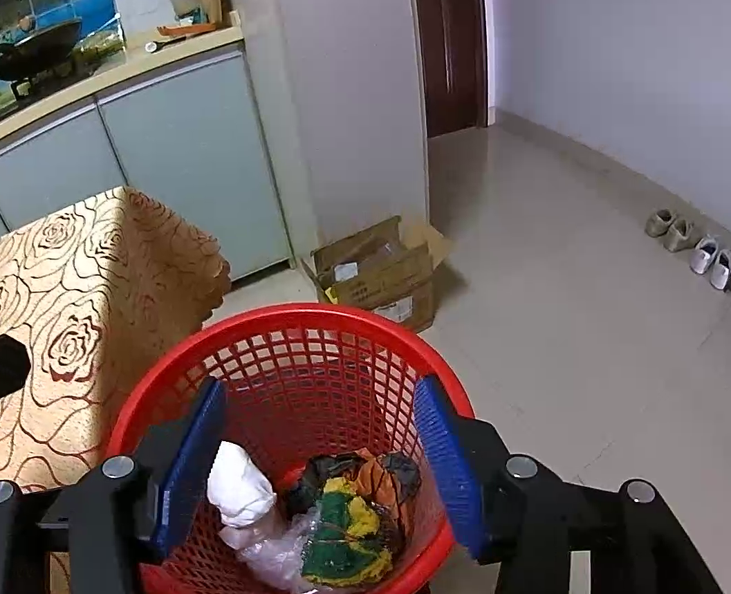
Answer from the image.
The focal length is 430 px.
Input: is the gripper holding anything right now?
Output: No, the jaws are open with nothing gripped between them.
Input: Could you estimate how far the surface at x=507, y=287 is from the camera?
Output: 1.24 m
Input: Nearer to camera: the surface at x=624, y=245, or the tiled floor at x=566, y=324?
Output: the tiled floor at x=566, y=324
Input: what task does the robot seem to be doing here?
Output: probably dropping something into, or picking from, a bin
Input: Answer this for the image: the surface at x=177, y=174 closer to the camera than the surface at x=518, y=169?
Output: yes
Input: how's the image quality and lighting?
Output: evenly lit, slightly soft, mostly clear
